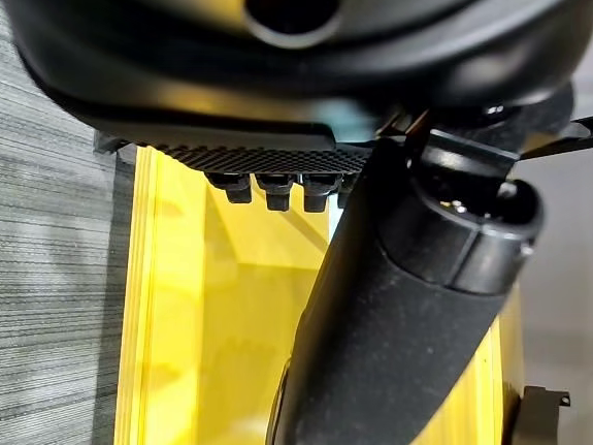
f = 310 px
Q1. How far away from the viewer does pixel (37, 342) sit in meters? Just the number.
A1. 0.430

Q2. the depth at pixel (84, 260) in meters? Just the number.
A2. 0.476

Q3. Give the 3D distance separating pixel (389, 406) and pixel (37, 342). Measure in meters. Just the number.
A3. 0.531

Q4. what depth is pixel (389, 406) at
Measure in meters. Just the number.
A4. 0.069

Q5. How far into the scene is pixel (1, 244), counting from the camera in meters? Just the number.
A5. 0.413

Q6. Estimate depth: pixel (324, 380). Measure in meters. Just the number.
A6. 0.071

